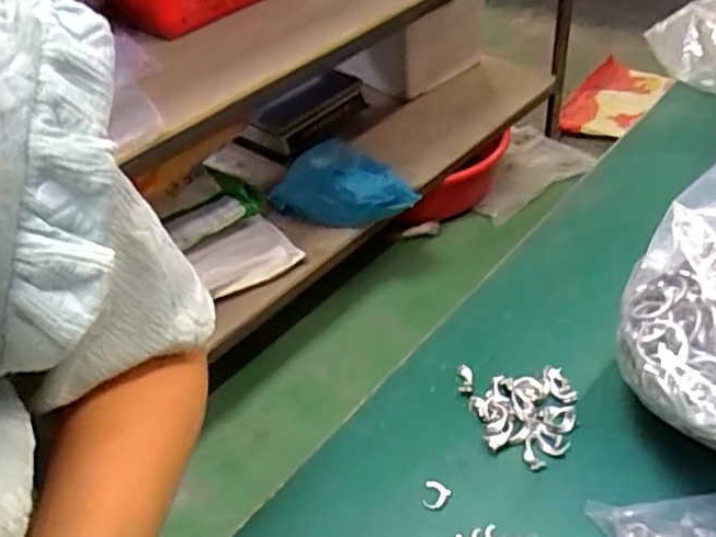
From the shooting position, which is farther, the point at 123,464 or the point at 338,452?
the point at 338,452

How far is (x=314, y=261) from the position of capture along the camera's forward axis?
131.9 cm

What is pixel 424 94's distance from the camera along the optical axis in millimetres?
1654

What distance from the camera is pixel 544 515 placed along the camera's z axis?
329mm

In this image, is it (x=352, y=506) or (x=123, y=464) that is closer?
(x=123, y=464)

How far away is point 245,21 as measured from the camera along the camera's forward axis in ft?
4.120

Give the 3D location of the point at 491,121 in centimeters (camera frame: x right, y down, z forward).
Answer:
(28.5, -31.5, 145.6)

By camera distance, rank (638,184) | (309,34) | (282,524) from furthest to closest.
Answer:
(309,34) → (638,184) → (282,524)

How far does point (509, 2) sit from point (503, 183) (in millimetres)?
1241

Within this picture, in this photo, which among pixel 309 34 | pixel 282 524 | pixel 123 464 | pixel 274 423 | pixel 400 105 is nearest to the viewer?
pixel 123 464

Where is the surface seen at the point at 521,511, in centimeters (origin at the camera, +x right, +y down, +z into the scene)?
(7.9, 11.8, 33.1)

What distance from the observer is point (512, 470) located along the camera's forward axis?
13.81 inches

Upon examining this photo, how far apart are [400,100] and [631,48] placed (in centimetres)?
87.4

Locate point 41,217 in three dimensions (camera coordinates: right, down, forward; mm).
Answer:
(-105, -17, 220)

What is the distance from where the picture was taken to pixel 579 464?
35.3 centimetres

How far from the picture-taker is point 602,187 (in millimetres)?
527

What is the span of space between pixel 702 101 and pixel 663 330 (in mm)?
386

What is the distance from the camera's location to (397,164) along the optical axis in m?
1.570

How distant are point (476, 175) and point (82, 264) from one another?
139.1cm

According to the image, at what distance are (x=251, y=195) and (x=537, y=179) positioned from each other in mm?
807

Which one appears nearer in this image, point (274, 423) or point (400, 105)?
point (274, 423)

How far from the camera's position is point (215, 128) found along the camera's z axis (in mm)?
1245

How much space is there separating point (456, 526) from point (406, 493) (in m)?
0.030
